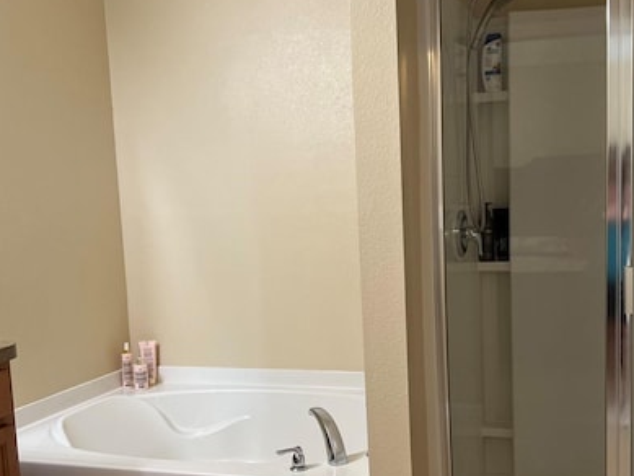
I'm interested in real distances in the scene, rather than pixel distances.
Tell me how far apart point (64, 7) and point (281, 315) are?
150 cm

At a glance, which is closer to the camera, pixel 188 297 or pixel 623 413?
pixel 623 413

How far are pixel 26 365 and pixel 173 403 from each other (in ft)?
2.03

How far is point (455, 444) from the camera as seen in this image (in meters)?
2.25

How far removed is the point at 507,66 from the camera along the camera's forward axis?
2583 mm

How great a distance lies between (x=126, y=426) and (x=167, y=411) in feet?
0.59

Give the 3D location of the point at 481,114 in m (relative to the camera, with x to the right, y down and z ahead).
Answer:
(0.55, -0.41, 2.48)

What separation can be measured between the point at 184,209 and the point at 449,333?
1488mm

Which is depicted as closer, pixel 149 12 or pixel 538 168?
pixel 538 168

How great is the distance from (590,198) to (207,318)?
5.55 feet

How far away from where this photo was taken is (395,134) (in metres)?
1.91

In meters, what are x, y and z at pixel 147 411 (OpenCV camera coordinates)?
(-0.71, 0.73, 3.12)

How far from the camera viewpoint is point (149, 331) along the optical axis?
11.1ft

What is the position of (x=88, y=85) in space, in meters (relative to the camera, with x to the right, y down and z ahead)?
(-0.95, -0.63, 3.23)

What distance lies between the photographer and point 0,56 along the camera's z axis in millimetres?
2785

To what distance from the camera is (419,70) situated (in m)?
2.09

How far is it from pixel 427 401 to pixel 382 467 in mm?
243

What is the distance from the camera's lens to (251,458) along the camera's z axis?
3080mm

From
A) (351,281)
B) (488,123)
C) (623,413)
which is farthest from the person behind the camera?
(351,281)

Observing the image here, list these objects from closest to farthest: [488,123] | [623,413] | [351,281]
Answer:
1. [623,413]
2. [488,123]
3. [351,281]

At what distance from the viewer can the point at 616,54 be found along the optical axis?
2.07 meters

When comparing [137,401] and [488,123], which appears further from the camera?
[137,401]

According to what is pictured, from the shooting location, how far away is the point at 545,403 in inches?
104
